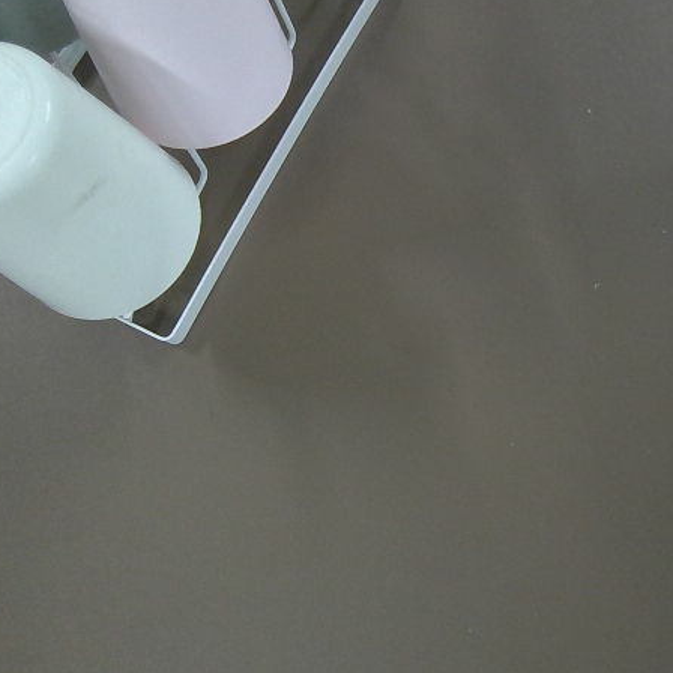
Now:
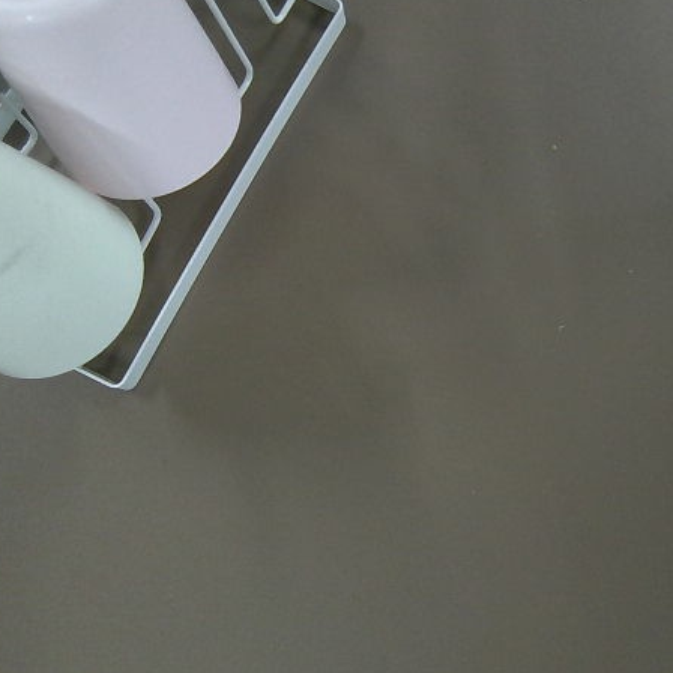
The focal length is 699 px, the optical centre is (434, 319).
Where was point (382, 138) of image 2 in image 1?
[420, 102]
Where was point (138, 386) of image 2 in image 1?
[186, 340]
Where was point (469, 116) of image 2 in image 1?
[505, 80]
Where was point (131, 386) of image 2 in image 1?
[179, 340]
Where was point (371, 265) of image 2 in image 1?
[410, 224]
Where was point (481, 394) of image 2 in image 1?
[517, 349]
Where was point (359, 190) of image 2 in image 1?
[398, 151]
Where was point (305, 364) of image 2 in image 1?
[346, 319]
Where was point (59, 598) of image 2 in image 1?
[109, 542]
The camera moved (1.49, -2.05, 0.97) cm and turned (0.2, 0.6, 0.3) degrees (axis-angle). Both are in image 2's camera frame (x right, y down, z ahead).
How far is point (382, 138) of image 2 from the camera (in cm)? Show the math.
Match in image 1: (420, 102)
Lens distortion: small
Corrected for the turn = (420, 102) rotated by (-0.2, -0.6, -0.3) degrees = (412, 105)
Disparity in y = 105 - 138 = -33 px
Pixels from centre = 105 - 319 = -214 px
Depth = (focal length * move down - pixels from centre * move ahead) / disparity = (699 * (-2.05) - (-214) * 0.97) / (-33) = (-1432.95 - (-207.58)) / (-33) = -1225.37 / (-33) = 37.1 cm
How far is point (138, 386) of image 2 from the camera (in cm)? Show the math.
Match in image 1: (186, 340)
Lens distortion: small
Corrected for the turn = (186, 340) rotated by (-0.2, -0.6, -0.3) degrees = (178, 344)
Disparity in y = 344 - 386 = -42 px
Pixels from centre = 344 - 319 = 25 px
Depth = (focal length * move down - pixels from centre * move ahead) / disparity = (699 * (-2.05) - 25 * 0.97) / (-42) = (-1432.95 - 24.25) / (-42) = -1457.2 / (-42) = 34.7 cm
